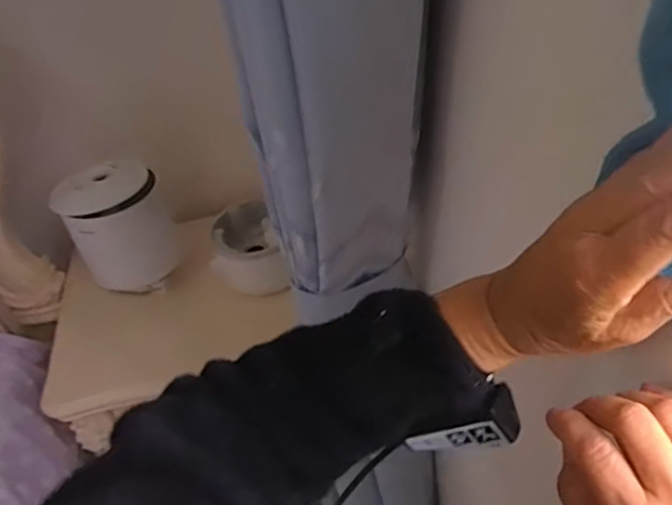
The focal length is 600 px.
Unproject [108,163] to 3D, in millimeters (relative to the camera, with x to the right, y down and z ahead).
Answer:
(-437, -170, 1211)

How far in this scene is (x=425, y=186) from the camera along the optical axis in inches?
27.77

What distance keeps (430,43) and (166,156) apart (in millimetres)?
856

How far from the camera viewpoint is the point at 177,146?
4.248ft

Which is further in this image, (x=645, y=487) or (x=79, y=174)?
(x=79, y=174)

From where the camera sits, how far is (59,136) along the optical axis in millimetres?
1176

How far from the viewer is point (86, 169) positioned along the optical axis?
4.044ft

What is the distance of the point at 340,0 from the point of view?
48.5 centimetres

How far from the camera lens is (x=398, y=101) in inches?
21.50

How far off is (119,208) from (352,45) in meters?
0.78

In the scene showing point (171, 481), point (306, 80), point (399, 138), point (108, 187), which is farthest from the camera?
point (108, 187)

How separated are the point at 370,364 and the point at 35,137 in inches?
40.90

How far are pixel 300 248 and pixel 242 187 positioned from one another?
605 millimetres

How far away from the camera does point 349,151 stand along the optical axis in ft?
1.84

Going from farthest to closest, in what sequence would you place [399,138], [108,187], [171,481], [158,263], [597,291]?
[158,263] > [108,187] > [399,138] > [171,481] > [597,291]

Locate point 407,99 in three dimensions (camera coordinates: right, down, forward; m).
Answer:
(0.066, -0.137, 0.550)

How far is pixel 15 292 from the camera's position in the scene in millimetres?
1369

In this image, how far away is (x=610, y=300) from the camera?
246 mm

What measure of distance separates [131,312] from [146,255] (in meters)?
0.13

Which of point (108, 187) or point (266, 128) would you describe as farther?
point (108, 187)

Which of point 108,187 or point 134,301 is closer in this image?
point 108,187

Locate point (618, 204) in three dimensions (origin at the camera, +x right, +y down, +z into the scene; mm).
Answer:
(115, -19, 241)

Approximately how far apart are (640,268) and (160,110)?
110.7 cm
